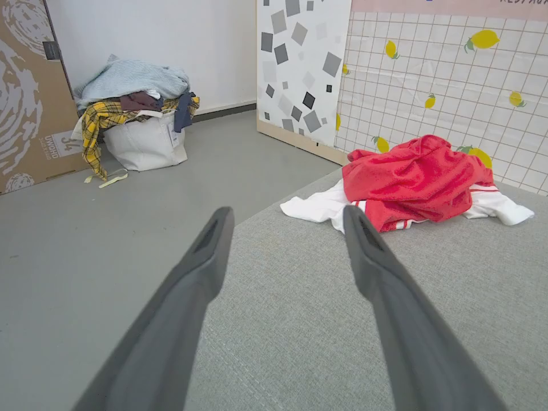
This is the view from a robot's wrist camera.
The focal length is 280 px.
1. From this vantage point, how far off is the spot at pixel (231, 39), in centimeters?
Estimated at 169.7 cm.
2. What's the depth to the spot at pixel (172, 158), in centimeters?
129.9 cm from the camera.
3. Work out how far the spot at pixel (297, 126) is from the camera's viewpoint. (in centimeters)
It's about 141.1 cm away.
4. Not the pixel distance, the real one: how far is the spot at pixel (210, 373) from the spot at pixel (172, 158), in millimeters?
My estimate is 1212 mm.
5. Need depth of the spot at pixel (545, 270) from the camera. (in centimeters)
Looks like 27.7 cm.
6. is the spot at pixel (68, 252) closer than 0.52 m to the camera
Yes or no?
No.
